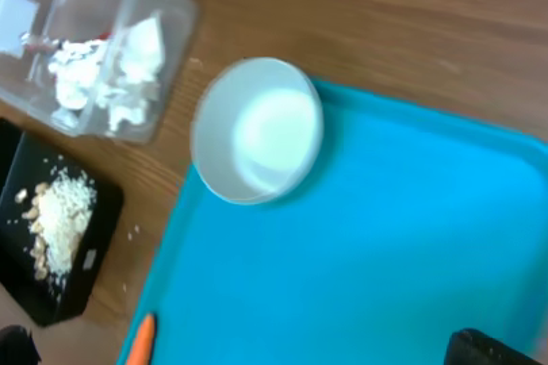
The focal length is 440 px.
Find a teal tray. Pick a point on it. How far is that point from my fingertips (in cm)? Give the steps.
Where the fingertips would meet: at (238, 351), depth ≈ 9.5 cm
Teal tray: at (314, 288), depth ≈ 35.7 cm
Forward = object depth - fingertip depth = 35.7 - 9.5 = 26.2 cm
Right of the fingertips ≈ 6.1 cm
Down from the fingertips ≈ 4.5 cm
Distance = √(forward² + right² + down²) = √(26.2² + 6.1² + 4.5²) = 27.3 cm
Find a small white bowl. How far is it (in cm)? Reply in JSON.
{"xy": [260, 122], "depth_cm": 40.2}
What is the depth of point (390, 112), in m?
0.335
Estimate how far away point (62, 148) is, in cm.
57.9
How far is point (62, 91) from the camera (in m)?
0.524
